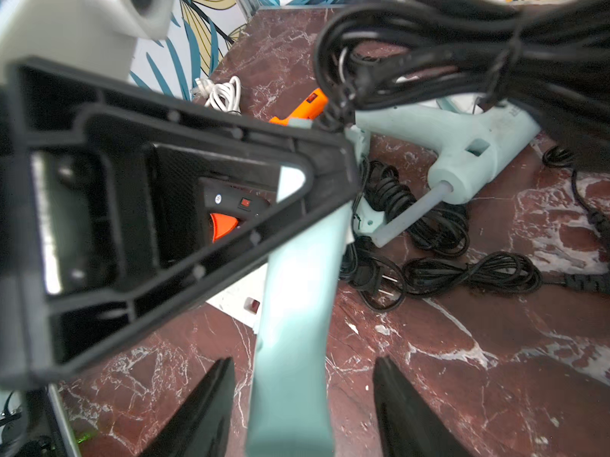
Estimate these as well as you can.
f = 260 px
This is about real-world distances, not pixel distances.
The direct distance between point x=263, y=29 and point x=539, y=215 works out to 540 millimeters.
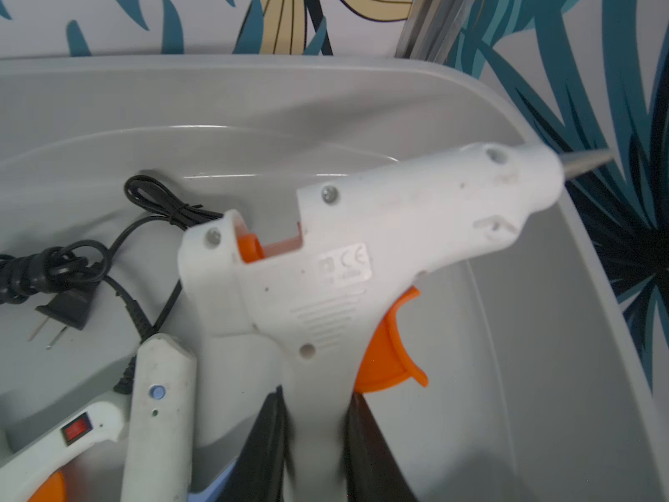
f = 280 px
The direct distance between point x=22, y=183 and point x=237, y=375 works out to 206 millimeters.
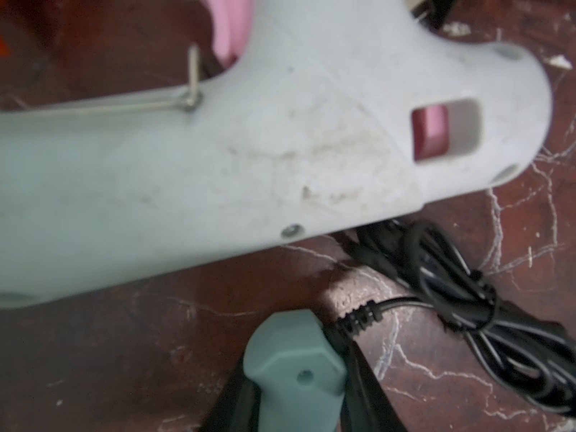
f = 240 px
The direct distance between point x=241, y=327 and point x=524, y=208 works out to 133 millimeters.
